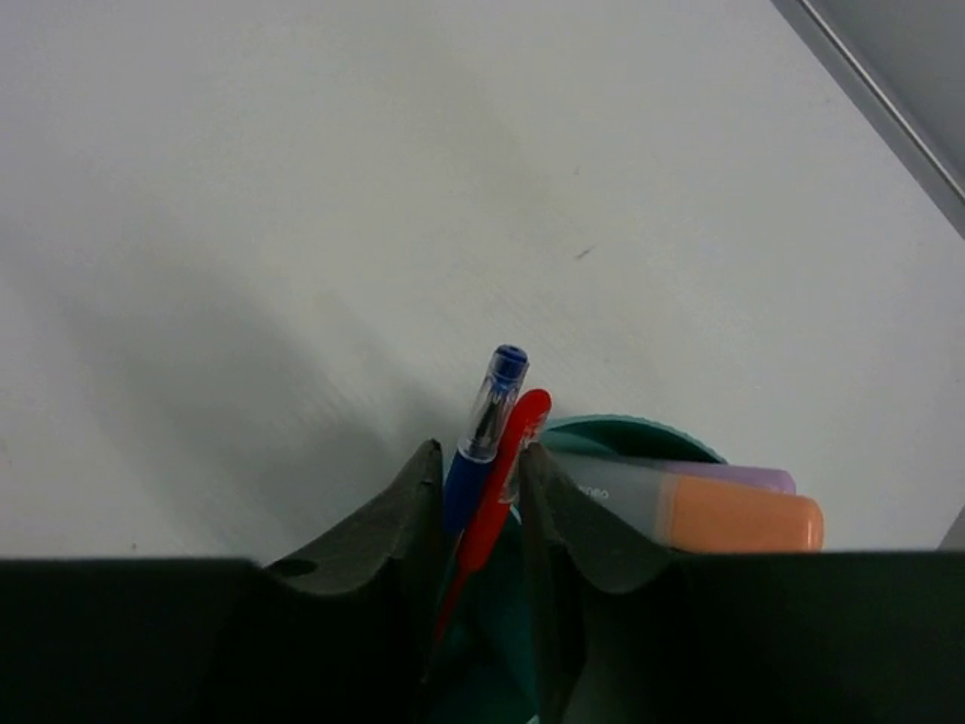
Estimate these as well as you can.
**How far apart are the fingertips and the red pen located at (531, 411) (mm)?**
It's 20 mm.

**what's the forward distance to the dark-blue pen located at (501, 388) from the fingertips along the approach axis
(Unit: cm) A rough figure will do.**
The dark-blue pen located at (501, 388) is 1 cm ahead.

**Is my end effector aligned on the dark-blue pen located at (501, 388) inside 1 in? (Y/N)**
Y

